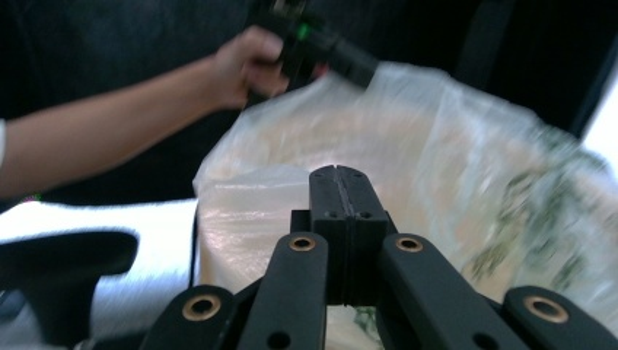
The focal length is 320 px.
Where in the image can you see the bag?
[437,146]

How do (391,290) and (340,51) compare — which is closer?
(391,290)

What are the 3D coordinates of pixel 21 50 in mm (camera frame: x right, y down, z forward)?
(-801, -346, 879)

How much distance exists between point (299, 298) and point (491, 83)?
5.003 ft

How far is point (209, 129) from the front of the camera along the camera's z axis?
3.479 ft

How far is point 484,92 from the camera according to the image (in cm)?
135.4

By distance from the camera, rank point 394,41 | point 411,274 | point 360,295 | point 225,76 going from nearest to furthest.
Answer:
point 411,274 → point 360,295 → point 225,76 → point 394,41

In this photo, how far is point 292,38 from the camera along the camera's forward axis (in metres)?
0.282

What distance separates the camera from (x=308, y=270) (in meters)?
0.063

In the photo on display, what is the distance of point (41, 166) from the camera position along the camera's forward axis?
1.104 feet

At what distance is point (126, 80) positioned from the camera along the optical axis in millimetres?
968

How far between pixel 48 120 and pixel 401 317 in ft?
1.338

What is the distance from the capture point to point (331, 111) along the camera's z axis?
26.5 centimetres

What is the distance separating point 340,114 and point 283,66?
84 mm

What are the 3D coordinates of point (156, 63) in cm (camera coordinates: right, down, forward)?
(-46.3, -33.9, 96.2)

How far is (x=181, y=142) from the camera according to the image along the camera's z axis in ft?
3.493

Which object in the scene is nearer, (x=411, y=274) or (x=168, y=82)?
(x=411, y=274)

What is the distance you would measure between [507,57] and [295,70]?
128.4cm
